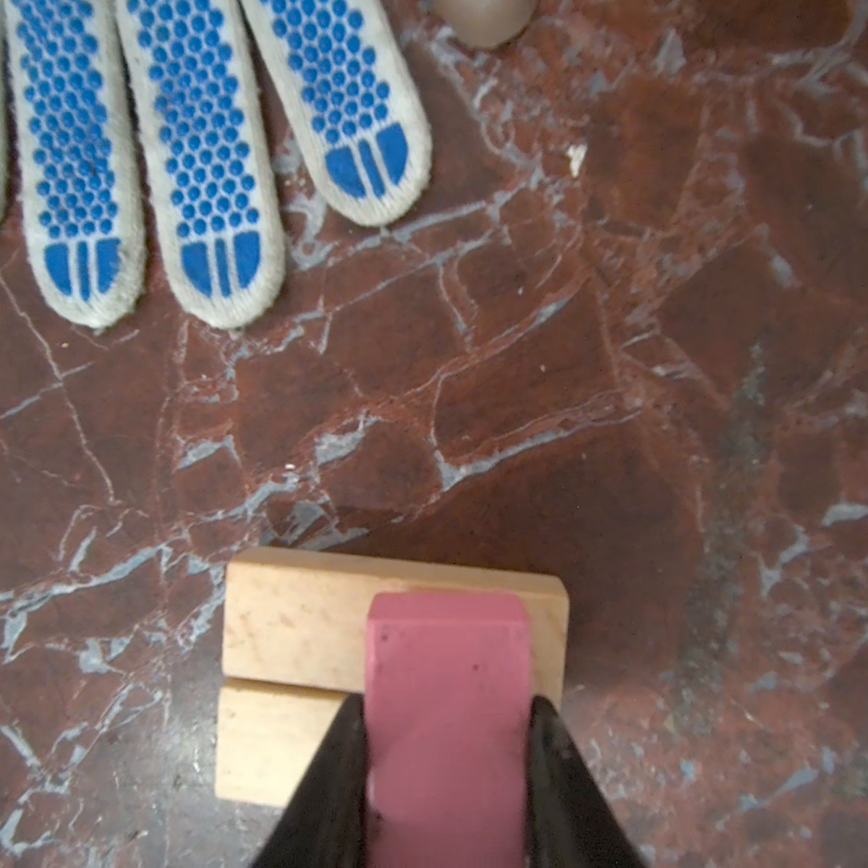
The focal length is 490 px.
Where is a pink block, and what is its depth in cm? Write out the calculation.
Location: (445, 643)
Edge pixels: (367, 730), (526, 730)
Apparent size = 526 - 367 = 159 px
True size ≈ 2.7 cm
Depth = focal length · true size / apparent size = 490 · 2.7 / 159 = 8.3 cm
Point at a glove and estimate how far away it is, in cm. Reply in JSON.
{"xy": [330, 49], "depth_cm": 11.1}
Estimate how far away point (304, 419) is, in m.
0.121
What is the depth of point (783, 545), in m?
0.113
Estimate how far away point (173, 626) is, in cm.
12.6
